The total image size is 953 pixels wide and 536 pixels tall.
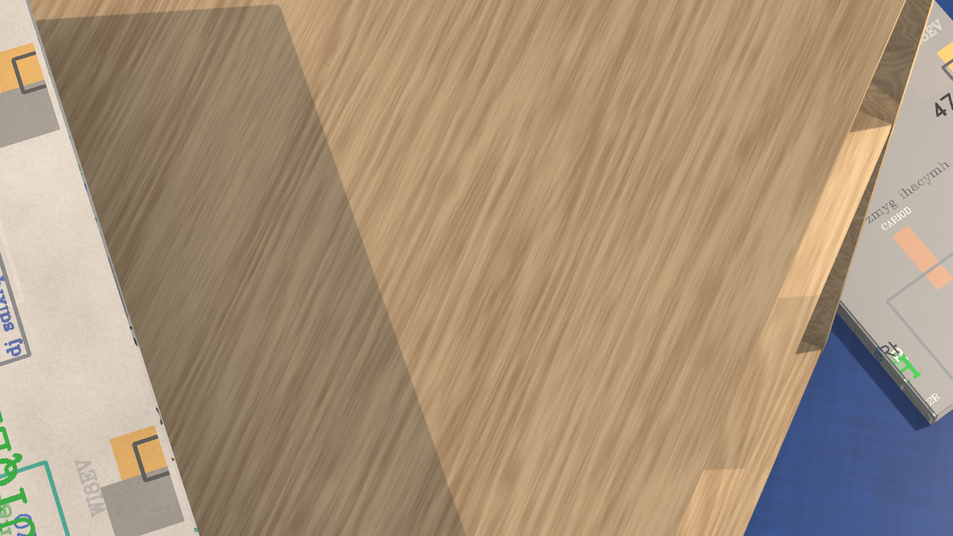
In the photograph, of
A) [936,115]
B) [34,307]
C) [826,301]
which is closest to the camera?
[34,307]

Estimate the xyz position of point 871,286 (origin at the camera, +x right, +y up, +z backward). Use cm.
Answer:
(17.2, -0.8, -132.7)

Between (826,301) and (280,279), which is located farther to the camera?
(826,301)

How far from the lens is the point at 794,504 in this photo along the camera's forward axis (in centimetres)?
130.5

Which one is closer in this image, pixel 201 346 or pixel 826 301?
pixel 201 346

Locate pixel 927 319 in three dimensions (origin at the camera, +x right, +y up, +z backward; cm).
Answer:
(19.5, -2.2, -132.1)

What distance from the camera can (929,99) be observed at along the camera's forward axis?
1358 millimetres

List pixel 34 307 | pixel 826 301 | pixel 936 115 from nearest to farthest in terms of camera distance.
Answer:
pixel 34 307
pixel 826 301
pixel 936 115

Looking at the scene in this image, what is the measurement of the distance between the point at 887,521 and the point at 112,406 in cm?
61.0

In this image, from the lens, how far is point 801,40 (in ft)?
2.75

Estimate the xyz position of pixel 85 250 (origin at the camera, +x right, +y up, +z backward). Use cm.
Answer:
(-9.9, 0.4, -77.3)

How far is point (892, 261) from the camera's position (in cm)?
133.1

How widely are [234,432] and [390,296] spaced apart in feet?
0.18

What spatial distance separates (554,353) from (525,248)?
1.21 inches

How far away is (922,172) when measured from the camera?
1346 mm

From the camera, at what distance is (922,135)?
1.35 meters

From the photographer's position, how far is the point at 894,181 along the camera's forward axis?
1.34 m

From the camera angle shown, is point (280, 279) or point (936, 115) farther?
point (936, 115)

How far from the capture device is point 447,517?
0.79m

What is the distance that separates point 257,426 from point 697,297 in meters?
0.12

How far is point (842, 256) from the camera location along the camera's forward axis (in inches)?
48.09

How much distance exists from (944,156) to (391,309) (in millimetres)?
588

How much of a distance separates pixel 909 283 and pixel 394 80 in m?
0.54
